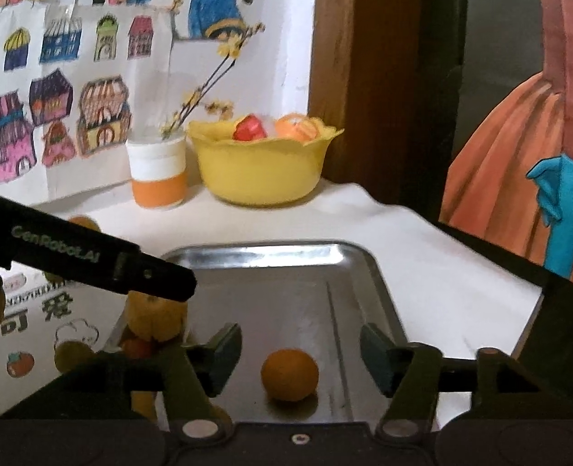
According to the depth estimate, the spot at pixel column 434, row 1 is 50.6 cm from the camera.
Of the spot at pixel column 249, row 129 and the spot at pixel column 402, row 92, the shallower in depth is the spot at pixel column 249, row 129.
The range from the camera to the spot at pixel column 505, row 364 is 7.1 cm.
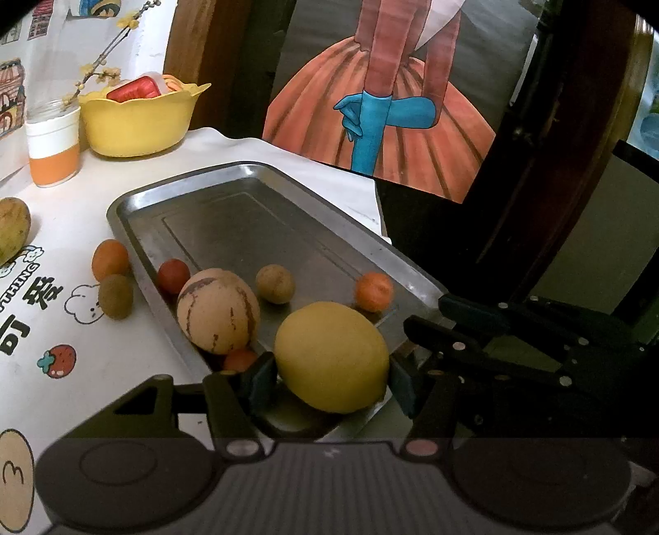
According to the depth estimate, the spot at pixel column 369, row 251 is 28.3 cm from the camera.
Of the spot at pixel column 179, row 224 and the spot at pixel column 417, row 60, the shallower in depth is the spot at pixel column 179, row 224.
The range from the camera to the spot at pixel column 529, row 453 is 4.8 cm.
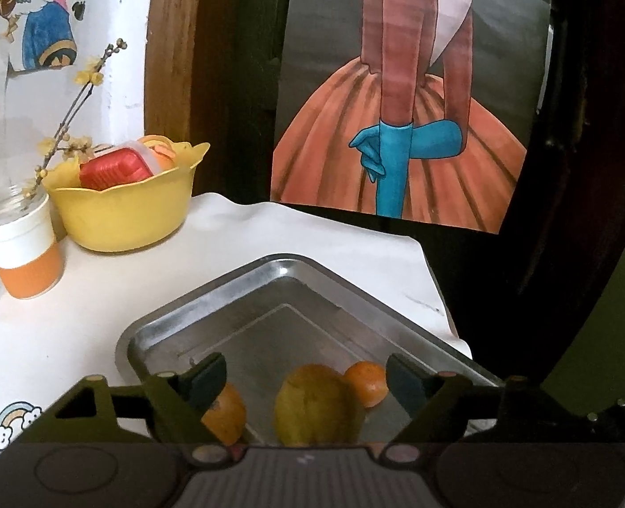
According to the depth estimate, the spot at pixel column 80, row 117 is 35.3 cm from the camera.
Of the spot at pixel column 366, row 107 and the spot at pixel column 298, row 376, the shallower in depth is the spot at pixel column 298, row 376.
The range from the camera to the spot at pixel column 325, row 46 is 56.5 cm.
